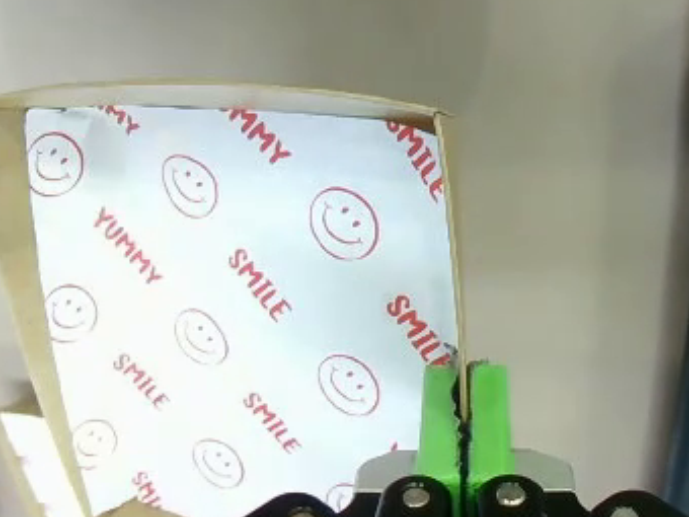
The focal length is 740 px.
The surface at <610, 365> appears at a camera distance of 0.32 m.
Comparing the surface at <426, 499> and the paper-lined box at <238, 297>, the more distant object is the paper-lined box at <238, 297>.
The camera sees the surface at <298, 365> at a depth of 0.17 m.
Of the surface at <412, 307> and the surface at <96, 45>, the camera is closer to the surface at <412, 307>.
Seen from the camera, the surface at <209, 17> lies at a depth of 0.31 m.
